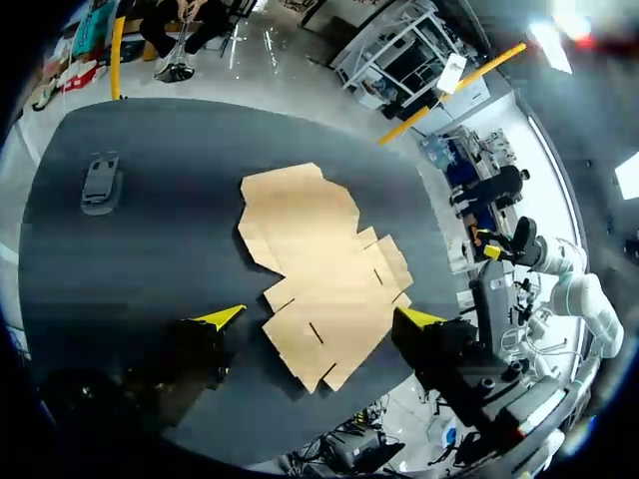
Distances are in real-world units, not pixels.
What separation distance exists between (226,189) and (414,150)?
3.46m

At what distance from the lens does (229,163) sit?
328 millimetres

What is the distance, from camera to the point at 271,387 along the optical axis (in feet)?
0.80

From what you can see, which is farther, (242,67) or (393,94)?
(393,94)

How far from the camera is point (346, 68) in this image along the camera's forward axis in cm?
234.7

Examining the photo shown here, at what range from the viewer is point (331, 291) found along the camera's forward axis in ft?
1.18

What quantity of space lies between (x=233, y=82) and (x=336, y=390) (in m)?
2.09

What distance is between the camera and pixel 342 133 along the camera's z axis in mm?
558

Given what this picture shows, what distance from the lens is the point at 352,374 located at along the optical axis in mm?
325

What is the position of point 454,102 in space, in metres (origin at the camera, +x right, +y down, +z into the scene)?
(2.496, -2.465, 2.772)

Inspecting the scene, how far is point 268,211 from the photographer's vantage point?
0.34 meters

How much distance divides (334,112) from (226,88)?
118.6 centimetres

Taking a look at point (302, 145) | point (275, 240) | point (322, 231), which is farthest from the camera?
point (302, 145)

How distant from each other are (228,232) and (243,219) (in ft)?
0.10

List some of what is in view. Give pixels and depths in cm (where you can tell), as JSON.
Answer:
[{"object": "phone stand", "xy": [100, 185]}, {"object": "flat box", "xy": [315, 253], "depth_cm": 36.6}, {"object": "table", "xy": [180, 249], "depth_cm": 24.3}]

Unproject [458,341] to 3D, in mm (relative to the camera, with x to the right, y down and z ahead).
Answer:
(52, 41, 60)

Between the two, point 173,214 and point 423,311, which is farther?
point 423,311

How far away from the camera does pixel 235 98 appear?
133.1 cm
